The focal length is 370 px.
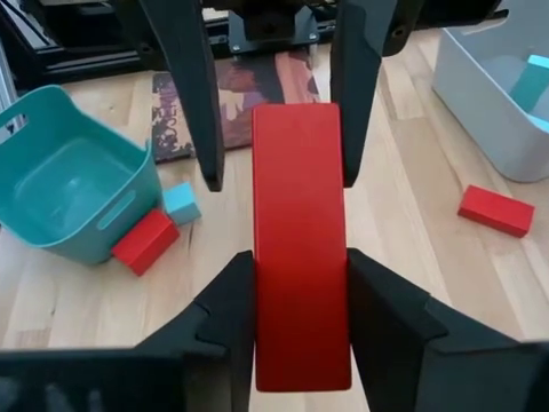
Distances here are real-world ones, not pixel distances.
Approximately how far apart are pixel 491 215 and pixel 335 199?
1.051 ft

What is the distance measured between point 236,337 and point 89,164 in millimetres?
448

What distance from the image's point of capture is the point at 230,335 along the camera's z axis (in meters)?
0.061

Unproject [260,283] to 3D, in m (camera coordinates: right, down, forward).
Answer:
(-0.004, 0.020, 0.094)

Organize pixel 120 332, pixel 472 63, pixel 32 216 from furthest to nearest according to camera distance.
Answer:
pixel 32 216
pixel 472 63
pixel 120 332

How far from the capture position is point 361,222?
0.380 metres

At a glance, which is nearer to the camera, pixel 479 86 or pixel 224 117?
pixel 479 86

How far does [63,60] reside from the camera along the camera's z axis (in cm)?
53.9

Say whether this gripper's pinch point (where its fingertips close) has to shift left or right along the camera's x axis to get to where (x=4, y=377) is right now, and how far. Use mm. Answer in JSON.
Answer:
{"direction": "left", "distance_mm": 31}

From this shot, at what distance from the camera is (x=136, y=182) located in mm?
338

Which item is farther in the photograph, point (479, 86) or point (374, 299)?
point (479, 86)

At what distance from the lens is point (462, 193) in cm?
38.8

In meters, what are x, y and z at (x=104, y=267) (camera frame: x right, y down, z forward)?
(-0.177, 0.064, 0.378)

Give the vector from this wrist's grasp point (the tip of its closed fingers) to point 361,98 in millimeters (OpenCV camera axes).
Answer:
(20, -50, 4)

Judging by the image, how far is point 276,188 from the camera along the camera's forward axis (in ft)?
0.326

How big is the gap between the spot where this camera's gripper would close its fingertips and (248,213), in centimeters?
29.0

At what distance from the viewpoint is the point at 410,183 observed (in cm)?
40.0

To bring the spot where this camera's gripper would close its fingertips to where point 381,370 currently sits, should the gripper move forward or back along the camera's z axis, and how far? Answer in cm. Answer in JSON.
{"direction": "back", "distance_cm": 3.7}

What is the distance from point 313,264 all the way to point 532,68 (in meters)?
0.423

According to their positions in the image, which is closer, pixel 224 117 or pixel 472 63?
pixel 472 63

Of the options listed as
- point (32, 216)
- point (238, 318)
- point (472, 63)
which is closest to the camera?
point (238, 318)

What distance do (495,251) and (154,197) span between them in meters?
0.336

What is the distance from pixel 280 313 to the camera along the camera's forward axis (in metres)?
0.093

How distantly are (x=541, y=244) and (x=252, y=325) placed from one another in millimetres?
371

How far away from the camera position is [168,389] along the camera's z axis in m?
0.033

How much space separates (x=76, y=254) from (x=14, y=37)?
0.347 m

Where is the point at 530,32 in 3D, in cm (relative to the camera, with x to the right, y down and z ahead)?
(30.3, -20.5, 44.1)
